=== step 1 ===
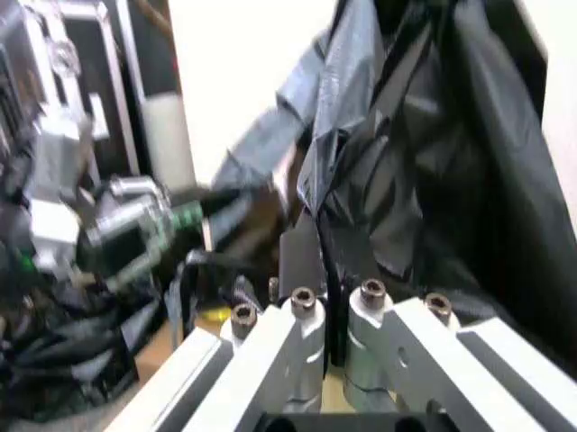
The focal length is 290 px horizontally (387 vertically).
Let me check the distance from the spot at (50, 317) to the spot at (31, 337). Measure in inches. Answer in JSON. {"estimate_in": 1.8}
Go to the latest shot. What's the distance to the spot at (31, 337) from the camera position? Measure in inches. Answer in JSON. {"estimate_in": 26.2}
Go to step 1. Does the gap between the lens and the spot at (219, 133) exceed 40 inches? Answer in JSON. {"estimate": false}
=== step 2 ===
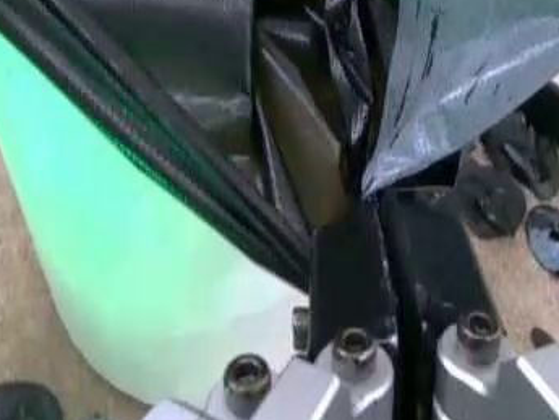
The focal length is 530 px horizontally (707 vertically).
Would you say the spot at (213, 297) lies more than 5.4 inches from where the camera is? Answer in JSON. {"estimate": true}
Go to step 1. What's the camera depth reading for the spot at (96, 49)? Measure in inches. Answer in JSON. {"estimate_in": 39.5}
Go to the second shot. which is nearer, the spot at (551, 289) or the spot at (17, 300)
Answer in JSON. {"estimate": "spot at (17, 300)"}
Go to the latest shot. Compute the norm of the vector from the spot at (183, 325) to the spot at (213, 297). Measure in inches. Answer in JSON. {"estimate_in": 1.1}
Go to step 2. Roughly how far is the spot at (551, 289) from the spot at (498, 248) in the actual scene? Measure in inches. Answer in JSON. {"estimate_in": 2.2}
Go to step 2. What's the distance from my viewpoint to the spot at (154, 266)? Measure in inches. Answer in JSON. {"estimate_in": 9.5}
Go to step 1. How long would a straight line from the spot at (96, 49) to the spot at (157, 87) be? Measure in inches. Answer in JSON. {"estimate_in": 16.2}
